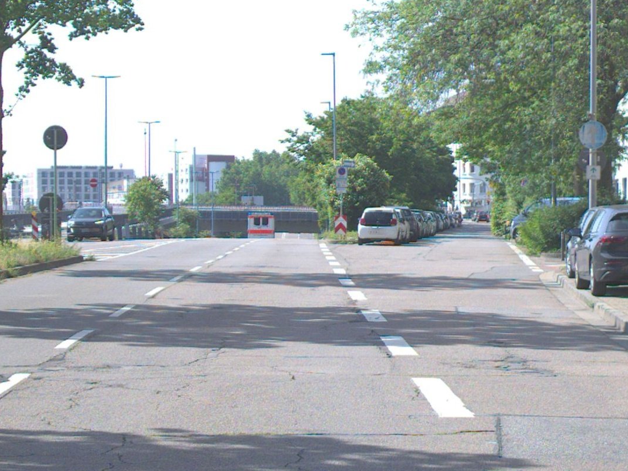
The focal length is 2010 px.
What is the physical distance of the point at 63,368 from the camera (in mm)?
18053

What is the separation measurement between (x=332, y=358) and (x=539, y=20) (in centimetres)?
4074

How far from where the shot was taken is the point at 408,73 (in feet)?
215

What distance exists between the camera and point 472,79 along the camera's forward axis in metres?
61.3

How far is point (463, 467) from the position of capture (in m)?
11.7

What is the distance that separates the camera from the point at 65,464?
38.0ft

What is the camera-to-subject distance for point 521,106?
238ft

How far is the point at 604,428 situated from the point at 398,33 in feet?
174

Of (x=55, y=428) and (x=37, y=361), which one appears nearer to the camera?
(x=55, y=428)

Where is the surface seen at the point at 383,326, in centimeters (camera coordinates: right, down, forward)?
(85, 112, 2488)

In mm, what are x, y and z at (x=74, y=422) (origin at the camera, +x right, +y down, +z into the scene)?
(-1625, 1257, 13706)

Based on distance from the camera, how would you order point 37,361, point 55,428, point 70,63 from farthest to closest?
point 70,63
point 37,361
point 55,428

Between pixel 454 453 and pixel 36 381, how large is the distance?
216 inches

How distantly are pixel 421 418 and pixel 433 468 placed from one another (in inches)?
101

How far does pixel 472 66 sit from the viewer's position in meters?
60.6

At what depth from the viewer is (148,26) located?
46.4m

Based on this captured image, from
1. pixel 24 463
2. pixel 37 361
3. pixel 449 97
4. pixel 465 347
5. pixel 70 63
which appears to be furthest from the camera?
pixel 449 97

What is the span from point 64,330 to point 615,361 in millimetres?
6537

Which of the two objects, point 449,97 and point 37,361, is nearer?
point 37,361

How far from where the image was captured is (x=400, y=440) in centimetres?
1298

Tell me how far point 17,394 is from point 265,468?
4455mm

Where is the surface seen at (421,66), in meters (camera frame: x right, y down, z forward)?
(3.34, -5.23, 62.78)
